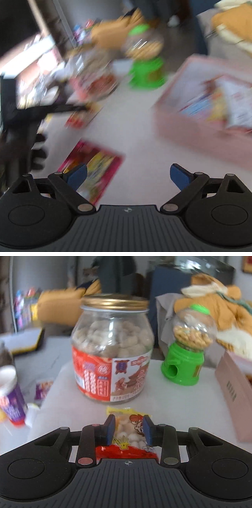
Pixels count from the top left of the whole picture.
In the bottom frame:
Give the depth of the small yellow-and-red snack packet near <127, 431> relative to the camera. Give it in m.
Roughly 0.152 m.

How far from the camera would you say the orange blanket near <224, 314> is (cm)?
Depth: 67.4 cm.

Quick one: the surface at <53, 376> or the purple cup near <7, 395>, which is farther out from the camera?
The surface at <53, 376> lies farther out.

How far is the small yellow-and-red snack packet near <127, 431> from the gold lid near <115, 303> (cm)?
Looks like 14.0 cm.

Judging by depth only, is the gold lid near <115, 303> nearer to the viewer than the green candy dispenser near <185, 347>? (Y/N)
Y

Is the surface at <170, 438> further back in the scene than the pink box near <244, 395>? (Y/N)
N

